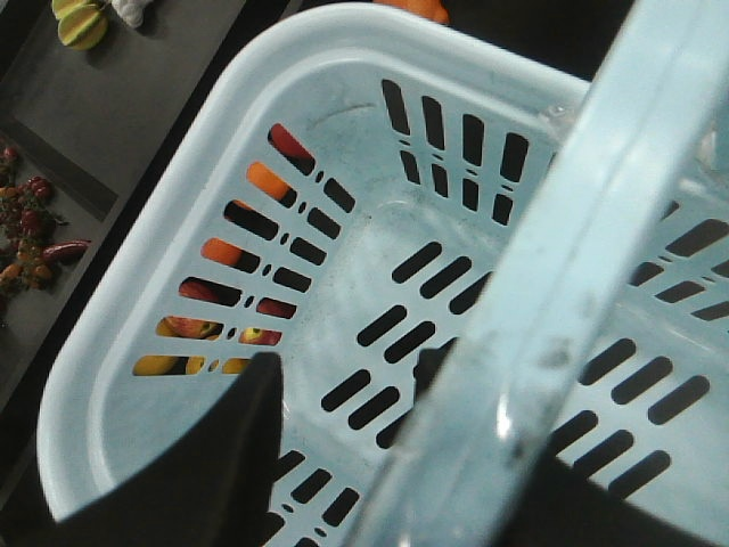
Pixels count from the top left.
The spot at pixel (x=702, y=60) lies at roughly 82 millimeters from the camera.
Comparing how far the spot at pixel (x=285, y=303) and the spot at pixel (x=210, y=262) are from the camera, the farther is the spot at pixel (x=285, y=303).
Going straight from the spot at pixel (x=245, y=500) to the spot at pixel (x=74, y=192) covers 986 millimeters.
The spot at pixel (x=245, y=500) appears at a camera distance of 67 millimeters.
